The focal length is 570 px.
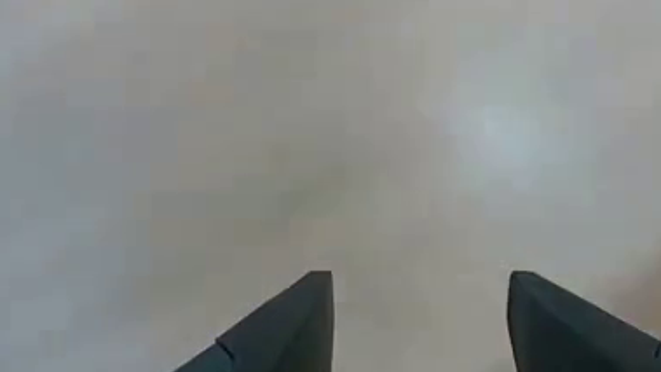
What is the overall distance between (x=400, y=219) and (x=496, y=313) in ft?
0.140

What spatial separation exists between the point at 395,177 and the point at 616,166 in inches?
2.88

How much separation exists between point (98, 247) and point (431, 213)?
0.094 meters

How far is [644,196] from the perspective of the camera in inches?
6.91

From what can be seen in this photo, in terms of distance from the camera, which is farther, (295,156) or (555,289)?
(295,156)

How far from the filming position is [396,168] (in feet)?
0.544

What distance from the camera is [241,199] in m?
0.161

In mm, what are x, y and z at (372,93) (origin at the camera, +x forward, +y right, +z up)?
(165, 13, 27)

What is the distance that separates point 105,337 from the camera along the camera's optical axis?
15.8 cm

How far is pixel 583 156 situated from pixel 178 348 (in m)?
0.134

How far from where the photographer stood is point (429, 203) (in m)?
0.167

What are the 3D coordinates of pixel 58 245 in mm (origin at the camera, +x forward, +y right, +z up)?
(156, -72, -16)

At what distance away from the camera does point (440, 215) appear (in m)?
0.168

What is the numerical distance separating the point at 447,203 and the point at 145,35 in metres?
0.097

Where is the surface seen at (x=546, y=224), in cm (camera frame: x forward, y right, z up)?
(17.2, 6.8, -1.2)

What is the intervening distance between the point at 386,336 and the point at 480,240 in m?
0.041

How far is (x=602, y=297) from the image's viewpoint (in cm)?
17.5

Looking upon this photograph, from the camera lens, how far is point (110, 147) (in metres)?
0.157

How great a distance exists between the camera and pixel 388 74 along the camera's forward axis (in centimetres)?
16.5

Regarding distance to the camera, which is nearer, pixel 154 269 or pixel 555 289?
pixel 555 289
